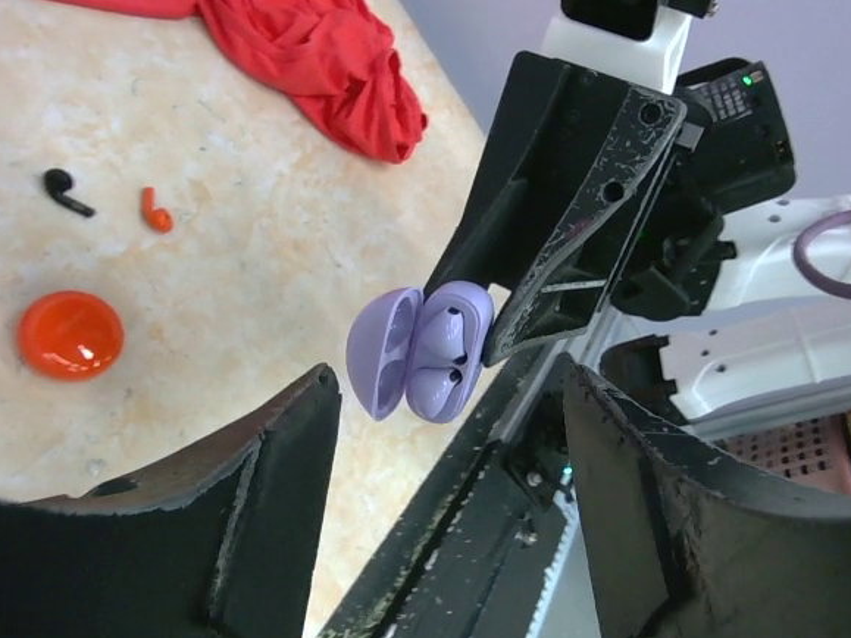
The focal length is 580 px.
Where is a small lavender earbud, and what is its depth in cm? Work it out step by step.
Position in the image: (443, 335)
Edges: (440, 314), (443, 359)
Span in pixels = √((443 − 440)² + (359 − 314)²) = 45 px
Actual span ≈ 1.4 cm
Depth = focal length × actual span / span in pixels = 580 × 1.4 / 45 = 18.0 cm
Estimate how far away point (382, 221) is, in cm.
54.0
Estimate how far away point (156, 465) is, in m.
0.09
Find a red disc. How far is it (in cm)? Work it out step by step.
Position in the image: (69, 335)
Edges: (71, 291), (71, 380)
Span in pixels = 380 − 291 = 89 px
Actual span ≈ 4.7 cm
Depth = focal length × actual span / span in pixels = 580 × 4.7 / 89 = 30.6 cm
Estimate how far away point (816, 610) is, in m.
0.05
